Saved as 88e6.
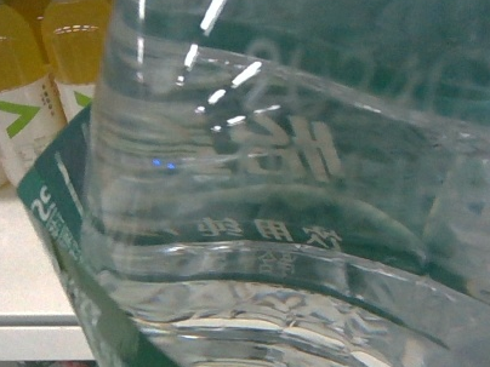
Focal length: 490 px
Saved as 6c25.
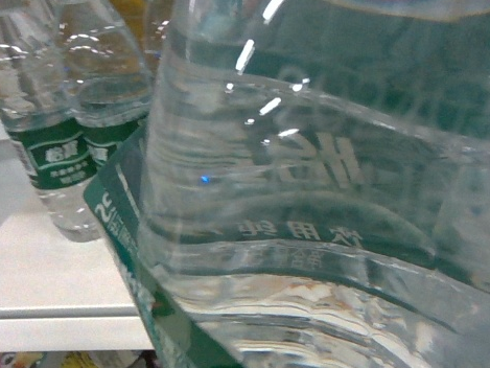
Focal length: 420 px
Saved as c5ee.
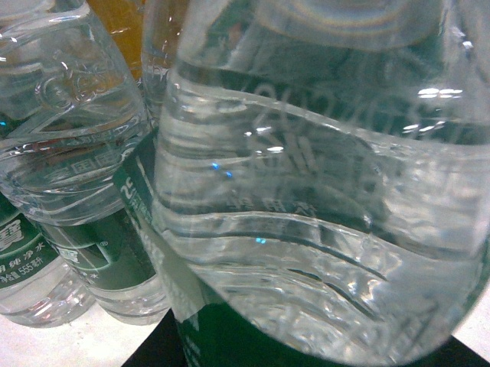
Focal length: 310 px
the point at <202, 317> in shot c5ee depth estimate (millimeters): 64
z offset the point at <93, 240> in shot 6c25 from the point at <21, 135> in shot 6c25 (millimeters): 57
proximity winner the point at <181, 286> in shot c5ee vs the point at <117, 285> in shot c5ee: point at <181, 286> in shot c5ee
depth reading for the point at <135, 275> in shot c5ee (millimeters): 155
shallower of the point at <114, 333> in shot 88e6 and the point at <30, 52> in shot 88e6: point at <114, 333> in shot 88e6
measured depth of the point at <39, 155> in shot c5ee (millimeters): 114
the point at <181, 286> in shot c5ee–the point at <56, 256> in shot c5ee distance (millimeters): 136
